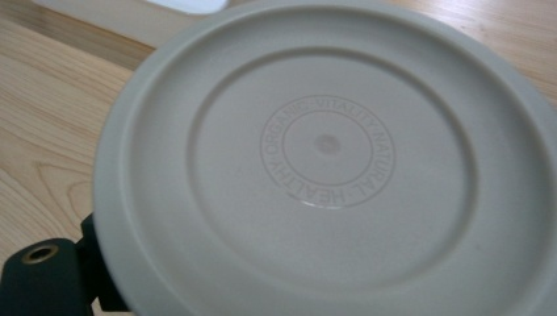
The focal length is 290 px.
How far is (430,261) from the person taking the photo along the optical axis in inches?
2.82

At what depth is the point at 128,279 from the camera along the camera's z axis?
59 millimetres

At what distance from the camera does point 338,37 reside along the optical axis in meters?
0.114

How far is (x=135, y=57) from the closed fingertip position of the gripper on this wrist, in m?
0.183

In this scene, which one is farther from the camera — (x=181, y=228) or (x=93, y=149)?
(x=93, y=149)

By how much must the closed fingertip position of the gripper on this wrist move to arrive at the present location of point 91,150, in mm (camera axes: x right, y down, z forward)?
(-124, -11, 63)

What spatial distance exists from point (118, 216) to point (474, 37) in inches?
11.26

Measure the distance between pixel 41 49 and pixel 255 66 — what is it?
22.5 cm

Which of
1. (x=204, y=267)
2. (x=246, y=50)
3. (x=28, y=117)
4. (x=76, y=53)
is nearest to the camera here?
(x=204, y=267)

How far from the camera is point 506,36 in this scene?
235mm

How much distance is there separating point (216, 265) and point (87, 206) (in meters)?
0.127

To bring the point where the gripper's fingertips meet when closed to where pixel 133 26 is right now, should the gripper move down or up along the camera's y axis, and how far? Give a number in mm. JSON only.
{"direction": "up", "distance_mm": 100}

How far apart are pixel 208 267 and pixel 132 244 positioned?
18 mm

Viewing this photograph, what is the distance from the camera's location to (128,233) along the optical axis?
0.064 metres

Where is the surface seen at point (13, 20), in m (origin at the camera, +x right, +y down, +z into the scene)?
(-0.232, -0.120, 0.250)

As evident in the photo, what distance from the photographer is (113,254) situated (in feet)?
0.200

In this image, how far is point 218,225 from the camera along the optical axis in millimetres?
73

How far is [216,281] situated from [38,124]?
0.196 meters

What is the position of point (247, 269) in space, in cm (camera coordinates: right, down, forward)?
(-0.7, 2.6, 6.7)

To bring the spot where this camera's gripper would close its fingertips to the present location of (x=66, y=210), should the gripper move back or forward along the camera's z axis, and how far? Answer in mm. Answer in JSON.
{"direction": "forward", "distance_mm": 42}

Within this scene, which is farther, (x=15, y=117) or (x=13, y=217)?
(x=15, y=117)

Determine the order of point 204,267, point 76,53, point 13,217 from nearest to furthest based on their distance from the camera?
1. point 204,267
2. point 13,217
3. point 76,53

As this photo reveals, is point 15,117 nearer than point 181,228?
No

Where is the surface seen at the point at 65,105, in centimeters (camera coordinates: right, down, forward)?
(-14.7, -3.6, 19.6)

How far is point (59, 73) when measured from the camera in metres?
0.214

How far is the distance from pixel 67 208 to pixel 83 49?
143 millimetres

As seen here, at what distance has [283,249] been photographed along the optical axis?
0.072 metres
